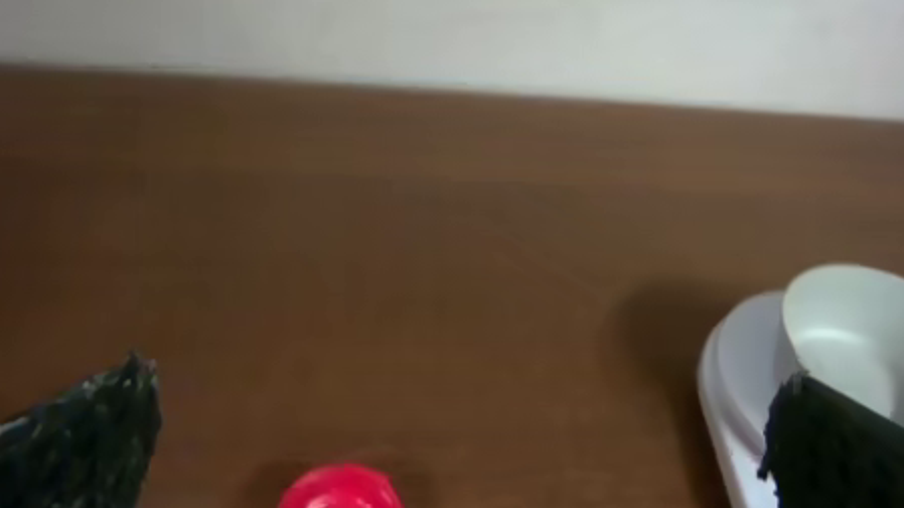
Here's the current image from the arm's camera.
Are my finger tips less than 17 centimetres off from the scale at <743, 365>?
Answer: no
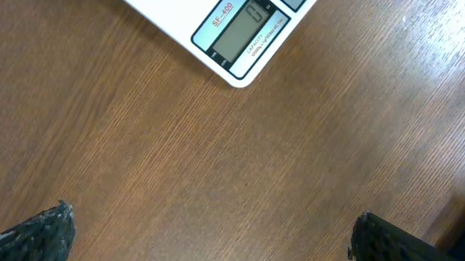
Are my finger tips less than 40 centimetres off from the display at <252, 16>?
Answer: yes
